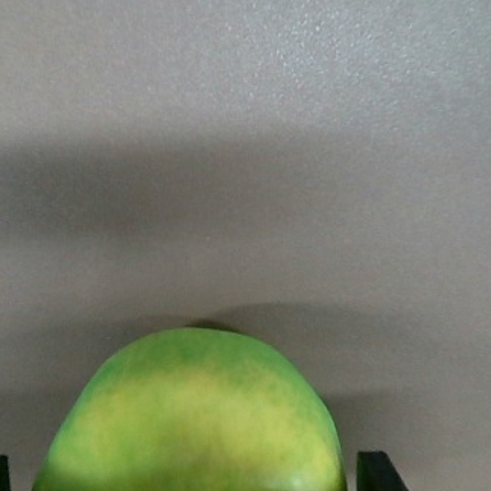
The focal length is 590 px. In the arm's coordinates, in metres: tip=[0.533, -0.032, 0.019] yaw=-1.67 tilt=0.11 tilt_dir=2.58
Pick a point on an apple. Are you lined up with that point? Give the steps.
Apple: at (190, 490)
Where the gripper would land: (183, 464)
Error right in the image ≈ 0.006 m
Error up in the image ≈ 0.021 m, ignoring height (the point only appears below the landing spot because of the viewpoint)
Image right, in the arm's axes = (cos(yaw), sin(yaw)) = (cos(-1.67), sin(-1.67)) = (-0.099, -0.995)
Image up, in the arm's axes = (-sin(yaw), cos(yaw)) = (0.995, -0.099)
Move = error right * image right + error up * image up = 0.006 * (-0.099, -0.995) + 0.021 * (0.995, -0.099) = (0.020, -0.008) m
Goal = tip + move = (0.533, -0.032) + (0.020, -0.008) = (0.553, -0.040) m
Length of the move = sqrt(0.020^2 + (-0.008)^2) = 0.022 m
Lined up (within 0.02 m)? 0.022 >= 0.02, so no
